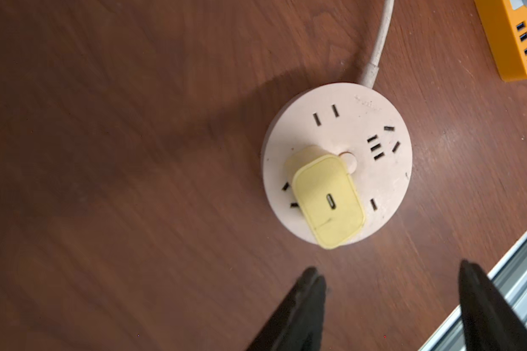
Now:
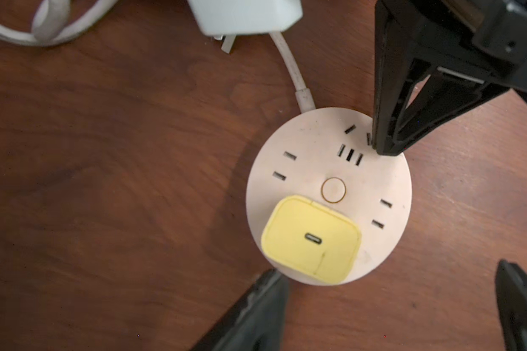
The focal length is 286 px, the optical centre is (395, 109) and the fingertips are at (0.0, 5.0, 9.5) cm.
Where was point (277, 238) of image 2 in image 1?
[304, 182]
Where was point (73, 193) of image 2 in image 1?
out of view
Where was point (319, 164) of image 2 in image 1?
[350, 135]
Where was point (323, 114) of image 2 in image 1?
[378, 100]
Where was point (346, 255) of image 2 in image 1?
[344, 232]
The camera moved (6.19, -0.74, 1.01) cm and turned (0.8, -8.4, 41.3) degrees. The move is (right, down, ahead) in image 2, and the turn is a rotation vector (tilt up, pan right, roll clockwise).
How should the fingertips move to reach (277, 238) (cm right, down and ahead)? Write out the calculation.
Same point in image 1: (304, 182)
Lens distortion: small
Without the rotation = (304, 182) rotated by (-0.8, 8.4, -41.3) degrees = (415, 212)
Parallax in x = 415 − 277 = 138 px
Pixels from centre = 415 − 395 = 20 px
Depth = (focal length × move right − pixels from centre × move ahead) / parallax = (286 × 6.19 − 20 × 1.01) / 138 = (1770.34 − 20.2) / 138 = 1750.14 / 138 = 12.7 cm
Right of the camera ≈ -5.3 cm
Down from the camera ≈ 5.4 cm
Offset = (right, down, depth) − fingertips = (-5.3, 5.4, 12.7) − (0.0, 5.0, 9.5) = (-5.3, 0.4, 3.2) cm
Would closing now pinch that exact spot? no
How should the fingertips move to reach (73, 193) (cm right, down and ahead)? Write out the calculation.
Same point in image 1: out of view, so can't triangulate
Depth by eye ≈ 17.1 cm
Right of the camera ≈ -19.3 cm
Down from the camera ≈ 4.7 cm
Offset = (right, down, depth) − fingertips = (-19.3, 4.7, 17.1) − (0.0, 5.0, 9.5) = (-19.3, -0.3, 7.6) cm
Would closing now pinch that exact spot? no
